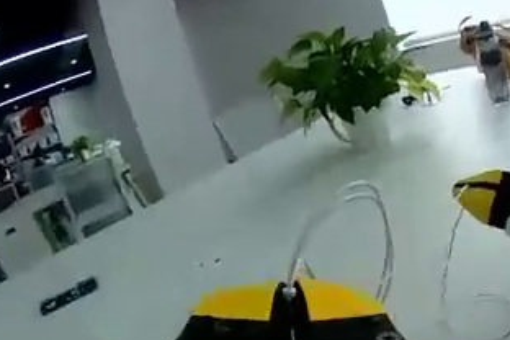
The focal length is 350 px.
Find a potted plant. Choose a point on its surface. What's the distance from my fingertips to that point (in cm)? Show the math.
Where the fingertips would meet: at (273, 256), depth ≈ 12.4 cm
Potted plant: at (332, 76), depth ≈ 83.4 cm
Ahead = object depth - fingertip depth = 83.4 - 12.4 = 71.0 cm
Right of the fingertips ≈ 13.0 cm
Down from the fingertips ≈ -16.5 cm
Straight-line distance = sqrt(ahead^2 + right^2 + down^2) = sqrt(71.0^2 + 13.0^2 + (-16.5)^2) = 74.0 cm
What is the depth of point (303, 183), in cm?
83.3
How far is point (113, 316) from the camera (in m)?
0.469
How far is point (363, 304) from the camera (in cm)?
8.7
